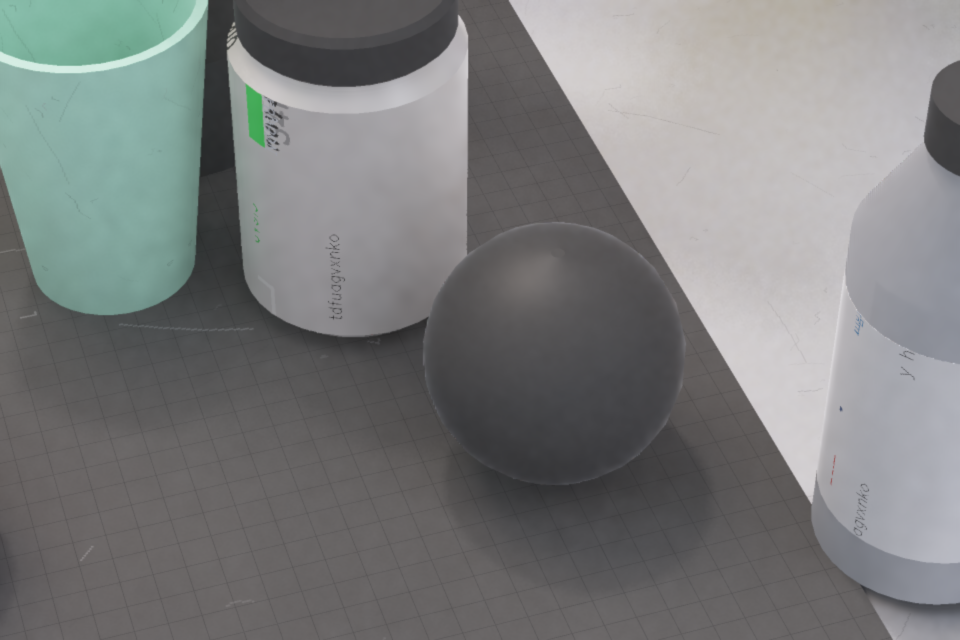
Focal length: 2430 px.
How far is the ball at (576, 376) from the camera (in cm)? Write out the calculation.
True size: about 6.5 cm
Edge pixels: (461, 261), (646, 445)
Size in the image = sqrt((646 - 461)^2 + (445 - 261)^2) = 261 px
Distance from the camera = focal length * true size / size in the image = 2430 * 6.5 / 261 = 60.5 cm
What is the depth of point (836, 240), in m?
0.708
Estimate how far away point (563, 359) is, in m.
0.585
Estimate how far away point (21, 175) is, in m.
0.647
